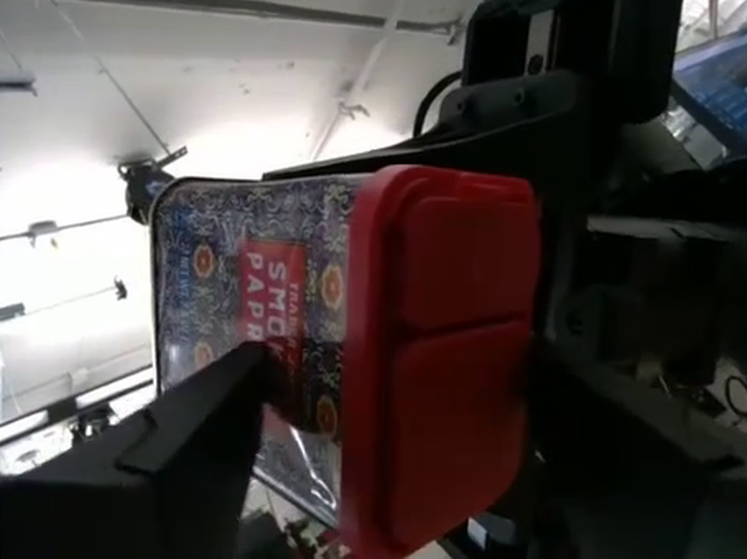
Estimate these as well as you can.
(1) Could you estimate how far the red-lidded food container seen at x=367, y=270 is from the camera, in centimetres?
Solution: 8.0 centimetres
(2) How far do I need to slide sideways to line up with the red-lidded food container, in centimetres?
Solution: 0.7 centimetres left
(3) In the tool frame, what's the up-or-down component of the offset to the red-lidded food container from the tool axis, in centimetres?
Solution: 2.8 centimetres up
